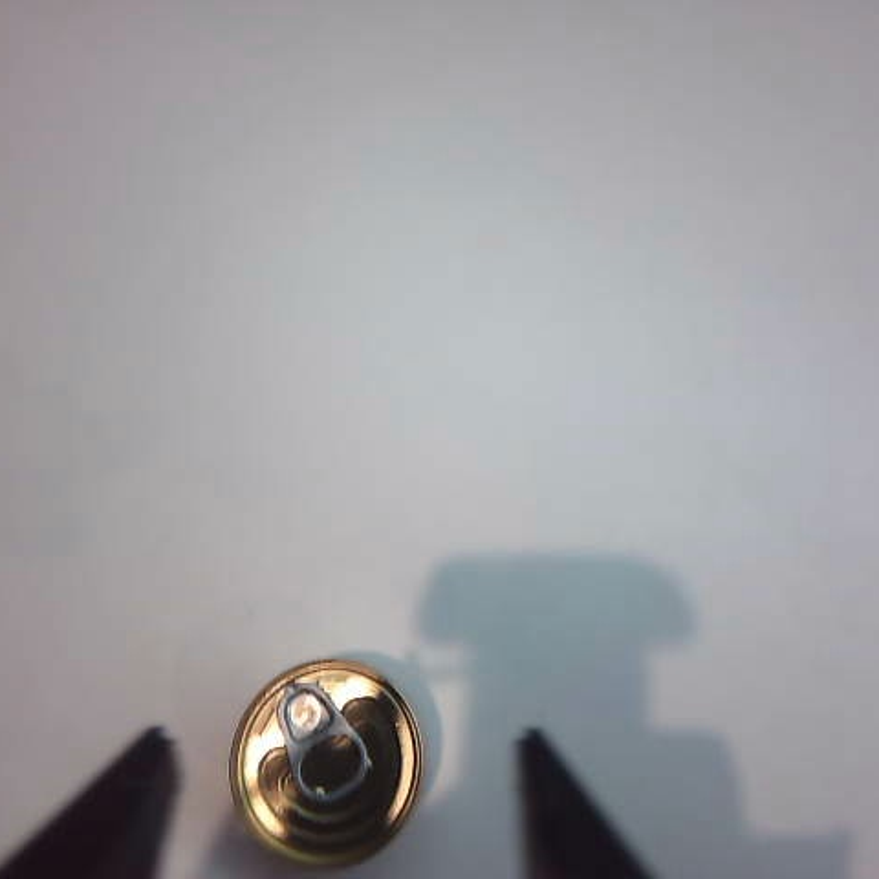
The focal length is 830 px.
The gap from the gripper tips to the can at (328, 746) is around 147 mm.
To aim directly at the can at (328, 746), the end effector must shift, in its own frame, down.
